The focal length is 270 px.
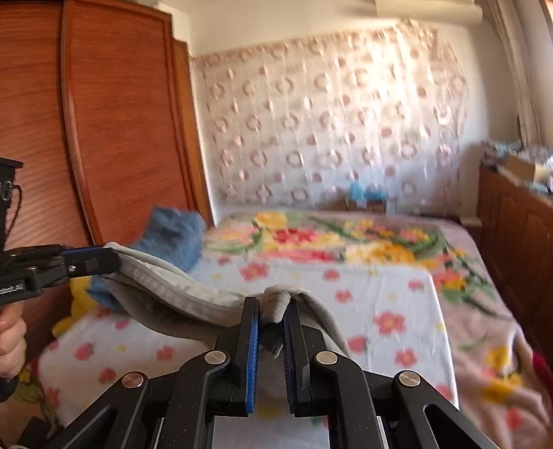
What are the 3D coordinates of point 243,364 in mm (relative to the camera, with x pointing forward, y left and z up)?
(77, 10, -42)

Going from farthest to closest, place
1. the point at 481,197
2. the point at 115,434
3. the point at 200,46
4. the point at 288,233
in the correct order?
1. the point at 200,46
2. the point at 481,197
3. the point at 288,233
4. the point at 115,434

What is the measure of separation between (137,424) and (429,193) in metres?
2.271

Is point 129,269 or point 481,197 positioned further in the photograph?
point 481,197

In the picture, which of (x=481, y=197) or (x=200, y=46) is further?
(x=200, y=46)

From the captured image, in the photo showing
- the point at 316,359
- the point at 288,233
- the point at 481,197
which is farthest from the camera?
the point at 481,197

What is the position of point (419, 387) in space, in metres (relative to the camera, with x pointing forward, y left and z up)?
(0.061, -0.040, -0.044)

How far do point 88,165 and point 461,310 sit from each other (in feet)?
4.461

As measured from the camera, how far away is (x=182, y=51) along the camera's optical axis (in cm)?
205.5

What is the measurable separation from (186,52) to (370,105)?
1653mm

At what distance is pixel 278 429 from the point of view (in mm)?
244

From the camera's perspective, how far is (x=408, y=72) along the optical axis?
170.4cm

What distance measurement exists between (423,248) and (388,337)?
35.72 inches

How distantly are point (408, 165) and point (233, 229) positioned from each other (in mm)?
1405

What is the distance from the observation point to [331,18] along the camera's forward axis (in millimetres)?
1734

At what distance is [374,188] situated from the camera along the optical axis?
6.922 ft

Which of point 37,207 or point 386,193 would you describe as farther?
point 386,193

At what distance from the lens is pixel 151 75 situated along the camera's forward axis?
1.145 meters

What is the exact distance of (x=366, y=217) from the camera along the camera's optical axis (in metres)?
1.564

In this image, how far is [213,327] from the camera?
0.141m

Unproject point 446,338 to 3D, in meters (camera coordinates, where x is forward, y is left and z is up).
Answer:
(0.323, -0.244, -0.157)

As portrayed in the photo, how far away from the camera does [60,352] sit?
34.6 cm

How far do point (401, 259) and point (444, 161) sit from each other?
1.261m
